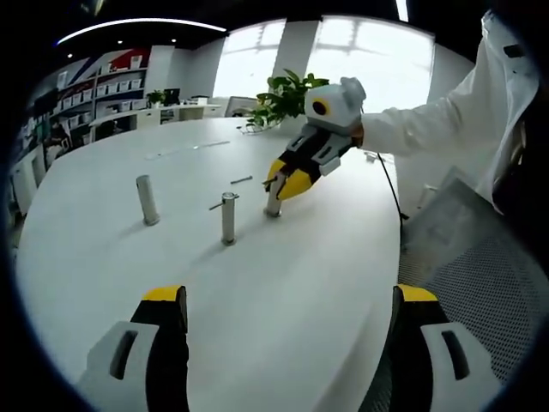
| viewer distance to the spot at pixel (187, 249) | 185 mm |
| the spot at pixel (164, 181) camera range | 291 mm |
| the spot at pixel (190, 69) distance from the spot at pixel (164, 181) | 5612 mm |
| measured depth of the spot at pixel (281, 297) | 165 mm |
